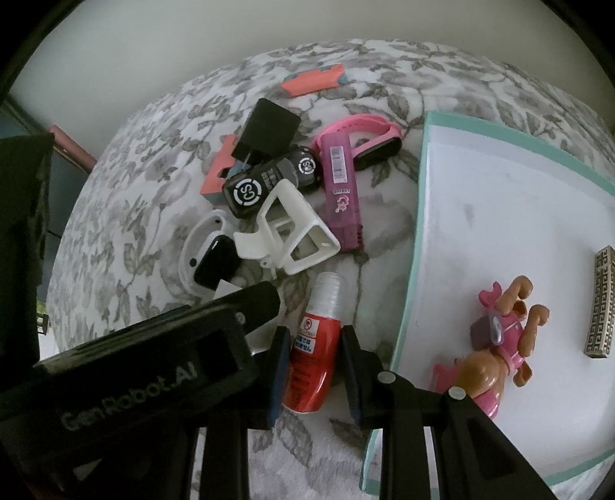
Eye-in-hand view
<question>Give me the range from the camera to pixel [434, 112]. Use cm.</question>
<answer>12.0</answer>
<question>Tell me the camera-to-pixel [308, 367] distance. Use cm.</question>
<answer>11.1</answer>
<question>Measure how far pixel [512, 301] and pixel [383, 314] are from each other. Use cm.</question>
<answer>7.3</answer>
